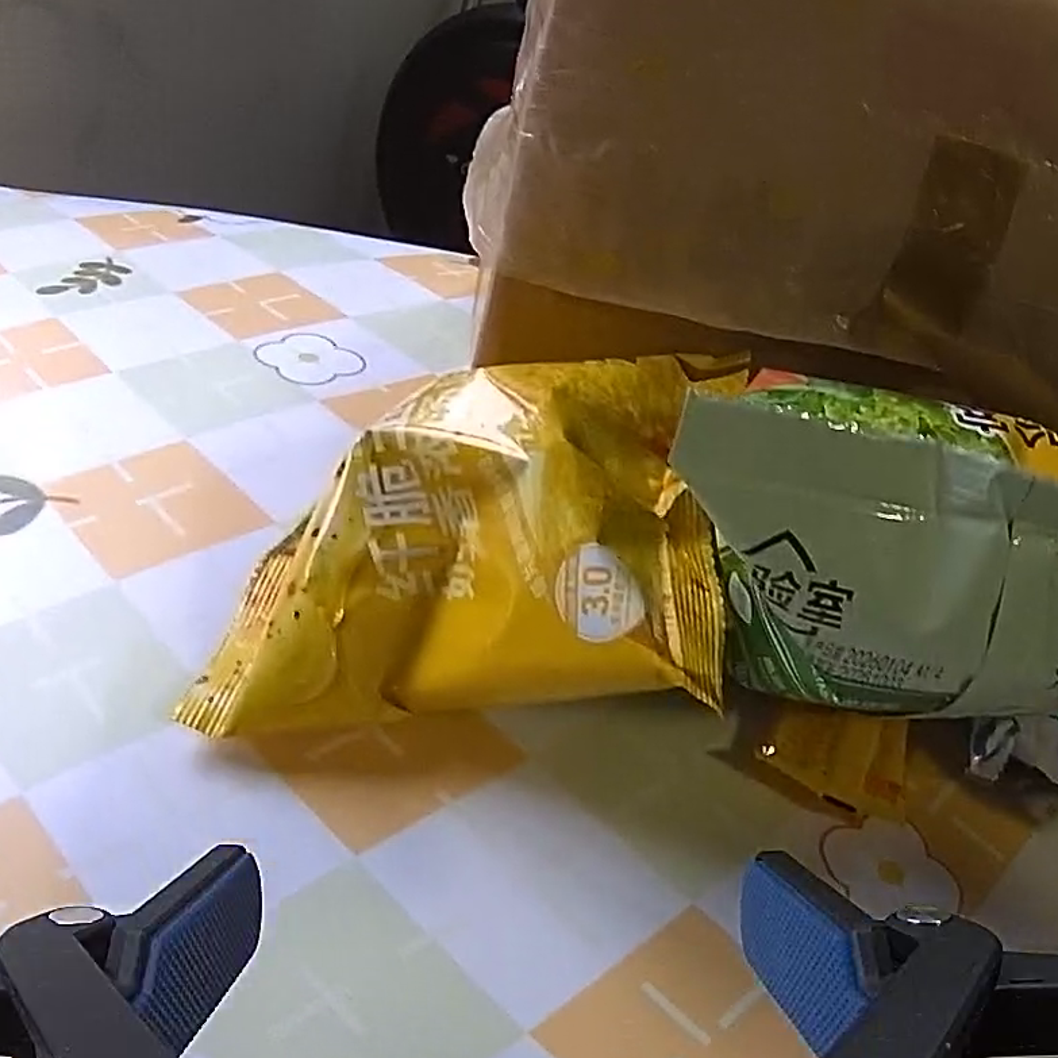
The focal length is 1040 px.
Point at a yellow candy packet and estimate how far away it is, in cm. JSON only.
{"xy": [504, 539], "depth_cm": 23.1}
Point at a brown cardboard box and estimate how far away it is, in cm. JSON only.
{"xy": [842, 100], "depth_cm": 23.6}
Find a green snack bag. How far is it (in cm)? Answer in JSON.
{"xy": [918, 558], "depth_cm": 18.8}
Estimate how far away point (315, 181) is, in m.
1.384
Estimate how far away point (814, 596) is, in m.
0.197
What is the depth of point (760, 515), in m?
0.189
